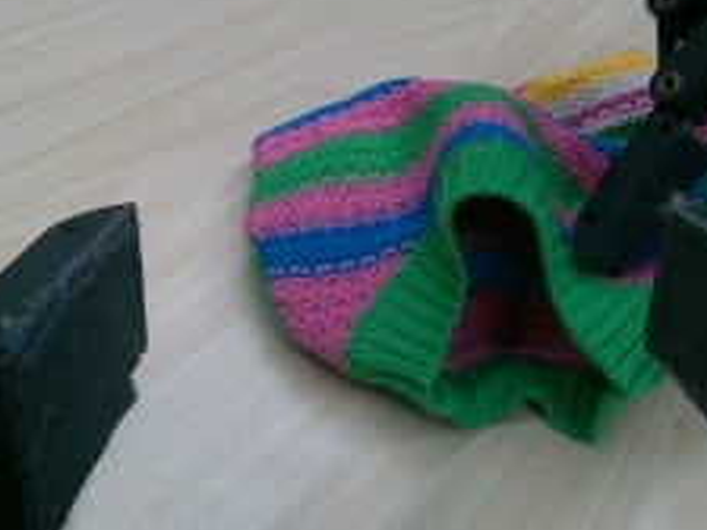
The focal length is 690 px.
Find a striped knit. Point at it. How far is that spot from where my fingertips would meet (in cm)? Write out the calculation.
Where the fingertips would meet: at (396, 247), depth ≈ 11.4 cm
Striped knit: at (424, 181), depth ≈ 18.9 cm
Forward = object depth − fingertip depth = 18.9 − 11.4 = 7.5 cm
Right of the fingertips ≈ 1.4 cm
Down from the fingertips ≈ -1.3 cm
Distance = √(forward² + right² + down²) = √(7.5² + 1.4² + (-1.3)²) = 7.7 cm
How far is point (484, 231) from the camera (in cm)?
18.5
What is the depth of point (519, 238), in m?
0.185
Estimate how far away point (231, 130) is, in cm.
26.0
